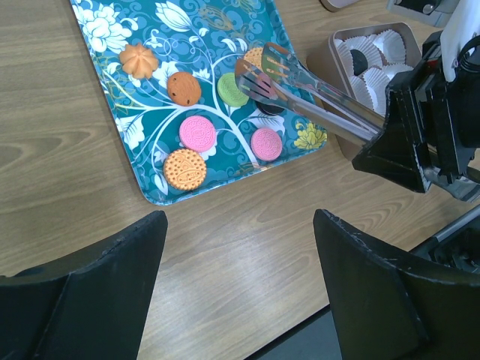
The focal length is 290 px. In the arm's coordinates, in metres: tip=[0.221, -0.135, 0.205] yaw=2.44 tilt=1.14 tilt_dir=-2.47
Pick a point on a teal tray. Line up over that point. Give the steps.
Teal tray: pixel (151, 105)
Going straight down, the gripper lands at: (175, 234)
Error right in the image ≈ -0.035 m
Error up in the image ≈ 0.147 m
Image right, in the arm's axes = (cos(yaw), sin(yaw)) = (cos(2.44), sin(2.44)) = (-0.764, 0.645)
Image up, in the arm's axes = (-sin(yaw), cos(yaw)) = (-0.645, -0.764)
Move = error right × image right + error up × image up = -0.035 × (-0.764, 0.645) + 0.147 × (-0.645, -0.764) = (-0.068, -0.135) m
Goal = tip + move = (0.221, -0.135) + (-0.068, -0.135) = (0.153, -0.270) m
Length of the move = √((-0.068)² + (-0.135)²) = 0.151 m
Lined up before moving (within 0.02 m)? 0.151 ≥ 0.02, so no
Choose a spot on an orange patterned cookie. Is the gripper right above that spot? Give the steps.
Orange patterned cookie: pixel (184, 169)
Going straight down, the gripper lands at: (175, 234)
Error right in the image ≈ 0.005 m
Error up in the image ≈ 0.071 m
Image right, in the arm's axes = (cos(yaw), sin(yaw)) = (cos(2.44), sin(2.44)) = (-0.764, 0.645)
Image up, in the arm's axes = (-sin(yaw), cos(yaw)) = (-0.645, -0.764)
Move = error right × image right + error up × image up = 0.005 × (-0.764, 0.645) + 0.071 × (-0.645, -0.764) = (-0.050, -0.051) m
Goal = tip + move = (0.221, -0.135) + (-0.050, -0.051) = (0.171, -0.186) m
Length of the move = √((-0.050)² + (-0.051)²) = 0.071 m
Lined up (within 0.02 m)? 0.071 ≥ 0.02, so no
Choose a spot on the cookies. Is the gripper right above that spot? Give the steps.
Cookies: pixel (199, 133)
Going straight down, the gripper lands at: (175, 234)
Error right in the image ≈ 0.021 m
Error up in the image ≈ 0.117 m
Image right, in the arm's axes = (cos(yaw), sin(yaw)) = (cos(2.44), sin(2.44)) = (-0.764, 0.645)
Image up, in the arm's axes = (-sin(yaw), cos(yaw)) = (-0.645, -0.764)
Move = error right × image right + error up × image up = 0.021 × (-0.764, 0.645) + 0.117 × (-0.645, -0.764) = (-0.092, -0.076) m
Goal = tip + move = (0.221, -0.135) + (-0.092, -0.076) = (0.129, -0.211) m
Length of the move = √((-0.092)² + (-0.076)²) = 0.119 m
Lined up (within 0.02 m)? 0.119 ≥ 0.02, so no
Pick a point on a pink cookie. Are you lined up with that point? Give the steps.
Pink cookie: pixel (266, 143)
Going straight down, the gripper lands at: (175, 234)
Error right in the image ≈ 0.112 m
Error up in the image ≈ 0.117 m
Image right, in the arm's axes = (cos(yaw), sin(yaw)) = (cos(2.44), sin(2.44)) = (-0.764, 0.645)
Image up, in the arm's axes = (-sin(yaw), cos(yaw)) = (-0.645, -0.764)
Move = error right × image right + error up × image up = 0.112 × (-0.764, 0.645) + 0.117 × (-0.645, -0.764) = (-0.161, -0.017) m
Goal = tip + move = (0.221, -0.135) + (-0.161, -0.017) = (0.060, -0.152) m
Length of the move = √((-0.161)² + (-0.017)²) = 0.162 m
Lined up (within 0.02 m)? 0.162 ≥ 0.02, so no
